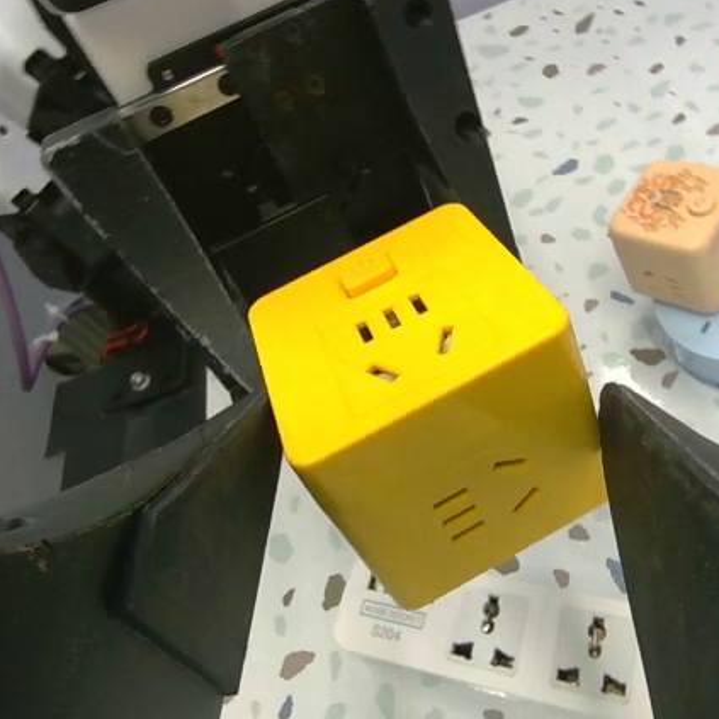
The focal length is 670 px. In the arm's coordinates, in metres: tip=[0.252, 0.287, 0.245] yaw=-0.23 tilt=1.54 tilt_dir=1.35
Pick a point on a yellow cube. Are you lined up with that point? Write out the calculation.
Yellow cube: at (424, 371)
Where the gripper would land if lowered straight down: (440, 401)
Offset right in the picture ≈ 0.005 m (as if seen from straight overhead; perspective puts the point's pixel left of the landing spot)
Offset up in the picture ≈ -0.009 m (as if seen from straight overhead; perspective puts the point's pixel above the landing spot)
Picture right, in the arm's axes = (cos(yaw), sin(yaw)) = (cos(-0.23), sin(-0.23)) = (0.974, -0.228)
Picture up, in the arm's axes = (-sin(yaw), cos(yaw)) = (0.228, 0.974)
Move = offset right × picture right + offset up × picture up = 0.005 × (0.974, -0.228) + (-0.009) × (0.228, 0.974) = (0.003, -0.010) m
Goal = tip + move = (0.252, 0.287) + (0.003, -0.010) = (0.255, 0.277) m
Length of the move = √(0.003² + (-0.010)²) = 0.010 m
Lined up (within 0.02 m)? 0.010 < 0.02, so yes
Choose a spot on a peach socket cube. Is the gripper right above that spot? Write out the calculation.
Peach socket cube: at (684, 235)
Where the gripper would land if lowered straight down: (440, 401)
Offset right in the picture ≈ 0.082 m
Offset up in the picture ≈ 0.158 m
Picture right, in the arm's axes = (cos(yaw), sin(yaw)) = (cos(-0.23), sin(-0.23)) = (0.974, -0.228)
Picture up, in the arm's axes = (-sin(yaw), cos(yaw)) = (0.228, 0.974)
Move = offset right × picture right + offset up × picture up = 0.082 × (0.974, -0.228) + 0.158 × (0.228, 0.974) = (0.116, 0.135) m
Goal = tip + move = (0.252, 0.287) + (0.116, 0.135) = (0.368, 0.422) m
Length of the move = √(0.116² + 0.135²) = 0.178 m
Lined up (within 0.02 m)? 0.178 ≥ 0.02, so no
